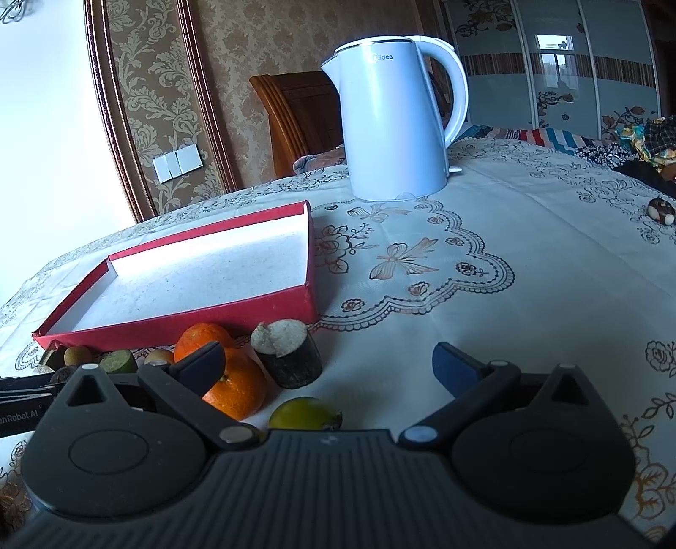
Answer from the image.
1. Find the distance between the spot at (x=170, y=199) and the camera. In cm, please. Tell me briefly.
It's roughly 98.0 centimeters from the lens.
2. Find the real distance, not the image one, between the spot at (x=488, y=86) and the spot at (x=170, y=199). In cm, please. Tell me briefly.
Just about 343.1 centimeters.
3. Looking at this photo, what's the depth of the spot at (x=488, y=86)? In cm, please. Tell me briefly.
The depth is 276.1 centimeters.
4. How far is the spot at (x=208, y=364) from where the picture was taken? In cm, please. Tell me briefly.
Roughly 11.1 centimeters.
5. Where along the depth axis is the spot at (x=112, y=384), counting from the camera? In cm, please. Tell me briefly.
Approximately 6.4 centimeters.
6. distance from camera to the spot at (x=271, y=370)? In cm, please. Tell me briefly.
Maybe 17.3 centimeters.
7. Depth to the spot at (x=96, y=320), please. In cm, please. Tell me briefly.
I'd say 29.7 centimeters.
